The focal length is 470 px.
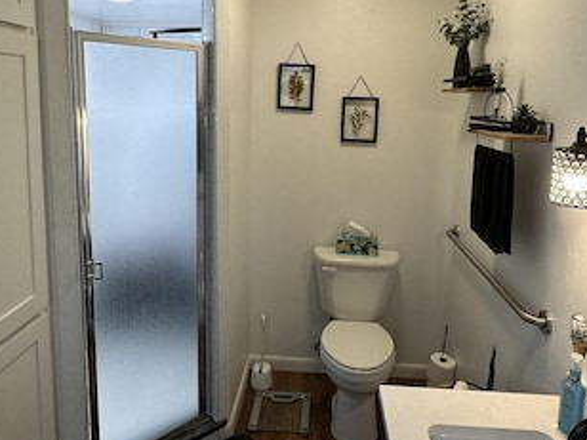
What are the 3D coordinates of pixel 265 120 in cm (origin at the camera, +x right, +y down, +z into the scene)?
(-16, -59, 263)

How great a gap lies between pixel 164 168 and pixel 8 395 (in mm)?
943

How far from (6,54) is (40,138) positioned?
300 millimetres

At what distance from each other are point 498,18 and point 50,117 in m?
1.88

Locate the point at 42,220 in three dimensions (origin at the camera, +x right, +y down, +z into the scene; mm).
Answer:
(-856, -15, 1604)

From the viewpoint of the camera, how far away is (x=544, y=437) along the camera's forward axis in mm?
1275

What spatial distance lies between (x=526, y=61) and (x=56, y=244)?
1.86m

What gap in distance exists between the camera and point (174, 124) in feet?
6.39

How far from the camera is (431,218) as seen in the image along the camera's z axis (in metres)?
2.74

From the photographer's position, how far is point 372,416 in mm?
2439

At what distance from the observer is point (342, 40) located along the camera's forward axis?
2503 millimetres

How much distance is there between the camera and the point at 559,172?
1.25 m

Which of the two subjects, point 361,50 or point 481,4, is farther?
point 361,50

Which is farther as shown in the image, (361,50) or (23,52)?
(361,50)

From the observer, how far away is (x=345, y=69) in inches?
100

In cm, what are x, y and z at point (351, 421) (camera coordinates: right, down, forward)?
(28, 95, 243)

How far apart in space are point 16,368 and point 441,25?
2.34 m

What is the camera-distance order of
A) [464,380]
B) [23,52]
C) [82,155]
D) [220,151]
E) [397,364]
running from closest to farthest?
[23,52] < [82,155] < [220,151] < [464,380] < [397,364]

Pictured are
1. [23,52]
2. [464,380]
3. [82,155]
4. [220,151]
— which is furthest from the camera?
[464,380]

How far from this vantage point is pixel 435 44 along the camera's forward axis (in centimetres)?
251

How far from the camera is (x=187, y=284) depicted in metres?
2.17

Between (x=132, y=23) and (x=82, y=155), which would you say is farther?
(x=132, y=23)

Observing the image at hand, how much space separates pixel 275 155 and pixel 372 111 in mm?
608
